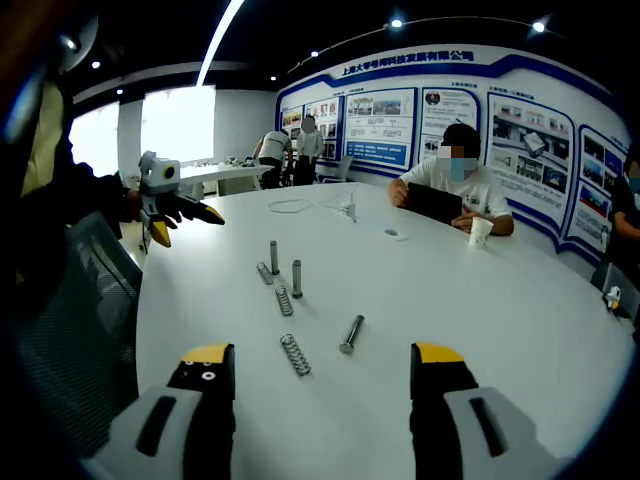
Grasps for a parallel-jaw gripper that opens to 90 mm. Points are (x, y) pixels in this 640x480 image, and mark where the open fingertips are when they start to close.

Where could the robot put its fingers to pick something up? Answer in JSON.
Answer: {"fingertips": [[334, 326], [373, 345]]}

